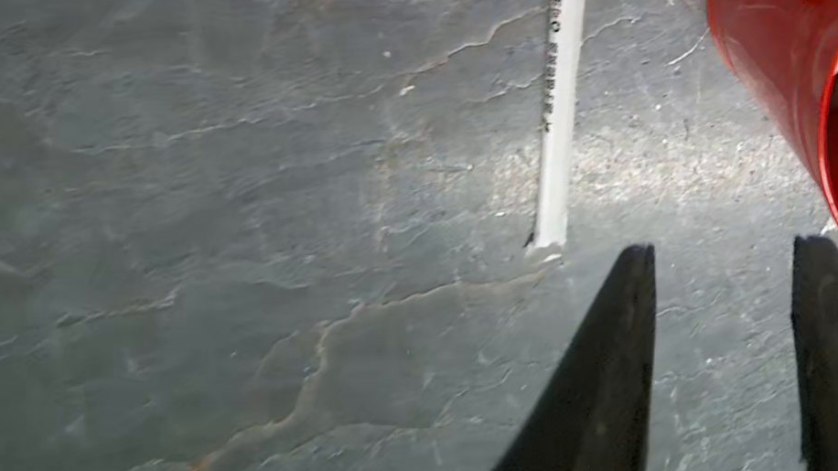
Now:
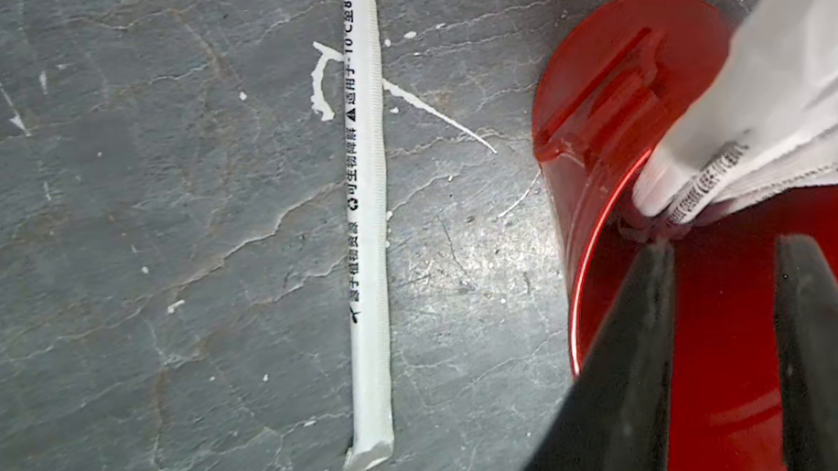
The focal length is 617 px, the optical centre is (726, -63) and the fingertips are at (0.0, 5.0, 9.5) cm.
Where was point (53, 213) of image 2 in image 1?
out of view
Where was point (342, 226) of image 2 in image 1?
[542, 46]
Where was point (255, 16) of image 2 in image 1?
out of view
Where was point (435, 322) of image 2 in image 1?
[606, 148]
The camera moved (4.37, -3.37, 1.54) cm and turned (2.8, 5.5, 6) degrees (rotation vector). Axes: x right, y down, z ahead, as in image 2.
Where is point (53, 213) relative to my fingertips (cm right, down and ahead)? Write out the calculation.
Match in image 1: out of view, so can't triangulate
Depth by eye ≈ 18.2 cm
Right of the camera ≈ -19.9 cm
Down from the camera ≈ 7.7 cm
Offset = (right, down, depth) - fingertips = (-19.9, 7.7, 18.2) - (0.0, 5.0, 9.5) = (-19.9, 2.7, 8.7) cm
Between the fingers? no
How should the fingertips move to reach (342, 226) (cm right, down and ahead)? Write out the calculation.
Match in image 1: (542, 46)
Lens distortion: small
Without the rotation = (542, 46) rotated by (-2.8, -5.5, -6) degrees = (488, 104)
Parallax in x = 488 - 342 = 146 px
Pixels from centre = 488 - 726 = -238 px
Depth = (focal length * move right - pixels from centre * move ahead) / parallax = (617 * 4.37 - (-238) * 1.54) / 146 = (2696.29 - (-366.52)) / 146 = 3062.81 / 146 = 21.0 cm
Right of the camera ≈ -13.1 cm
Down from the camera ≈ 9.3 cm
Offset = (right, down, depth) - fingertips = (-13.1, 9.3, 21.0) - (0.0, 5.0, 9.5) = (-13.1, 4.3, 11.5) cm
Between the fingers? no
